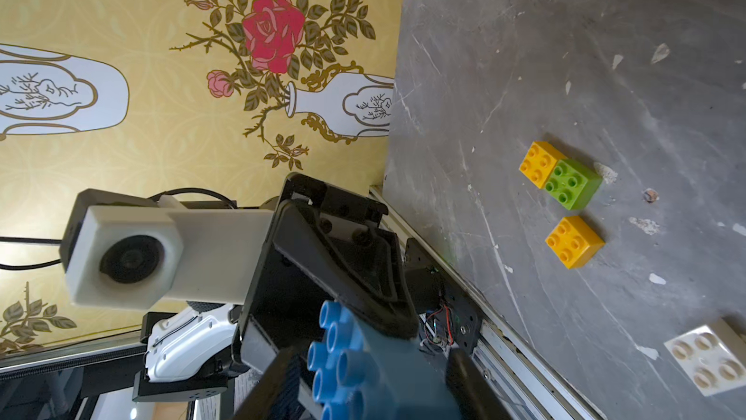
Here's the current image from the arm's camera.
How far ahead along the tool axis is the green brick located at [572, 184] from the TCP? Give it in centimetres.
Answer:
18.7
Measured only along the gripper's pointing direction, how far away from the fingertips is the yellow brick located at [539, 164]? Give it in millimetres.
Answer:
223
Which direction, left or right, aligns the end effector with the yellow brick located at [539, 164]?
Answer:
right
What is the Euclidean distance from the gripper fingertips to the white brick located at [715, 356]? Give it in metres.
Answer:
0.247
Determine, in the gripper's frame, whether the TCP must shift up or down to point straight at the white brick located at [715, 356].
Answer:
down
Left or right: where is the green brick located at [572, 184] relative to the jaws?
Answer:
right
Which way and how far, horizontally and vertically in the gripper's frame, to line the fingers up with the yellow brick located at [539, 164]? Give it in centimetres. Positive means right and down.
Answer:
[16.6, 3.5]
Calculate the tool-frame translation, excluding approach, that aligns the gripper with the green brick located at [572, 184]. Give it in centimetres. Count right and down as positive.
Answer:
[17.7, 3.6]
